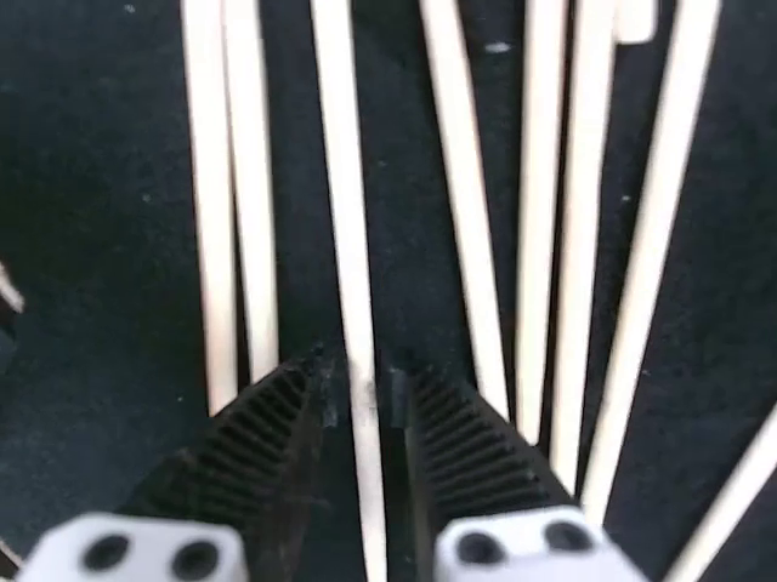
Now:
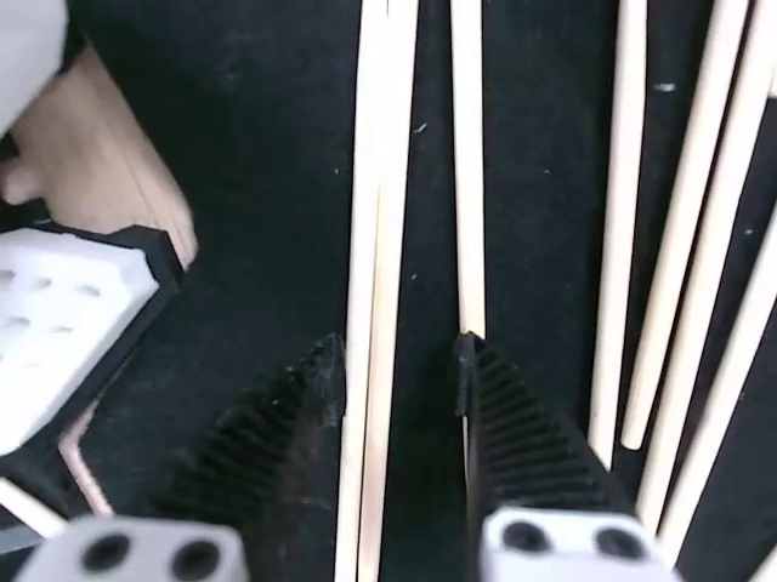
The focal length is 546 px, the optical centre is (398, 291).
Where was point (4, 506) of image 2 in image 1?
out of view
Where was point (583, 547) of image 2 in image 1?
on the gripper
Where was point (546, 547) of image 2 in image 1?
on the gripper
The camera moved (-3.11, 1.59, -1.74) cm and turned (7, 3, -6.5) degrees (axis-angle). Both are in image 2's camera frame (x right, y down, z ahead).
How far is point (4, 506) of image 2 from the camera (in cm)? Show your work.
Match in image 1: out of view, so can't triangulate
Depth by eye ~ 14.1 cm
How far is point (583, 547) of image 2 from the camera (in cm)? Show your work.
Match in image 1: it moves with the camera, so can't triangulate
Depth by eye ~ 7.5 cm
